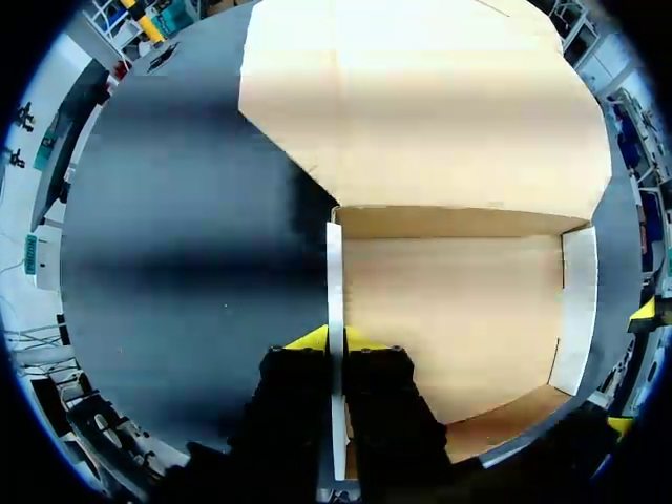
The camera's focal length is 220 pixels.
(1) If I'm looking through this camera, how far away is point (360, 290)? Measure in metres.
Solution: about 0.119 meters
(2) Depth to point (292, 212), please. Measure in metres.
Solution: about 0.129 meters
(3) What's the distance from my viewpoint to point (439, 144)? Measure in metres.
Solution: about 0.130 meters
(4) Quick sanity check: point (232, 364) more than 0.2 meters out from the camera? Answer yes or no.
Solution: no
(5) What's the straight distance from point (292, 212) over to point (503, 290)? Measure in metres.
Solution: about 0.140 meters
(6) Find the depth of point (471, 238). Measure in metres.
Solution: about 0.114 meters
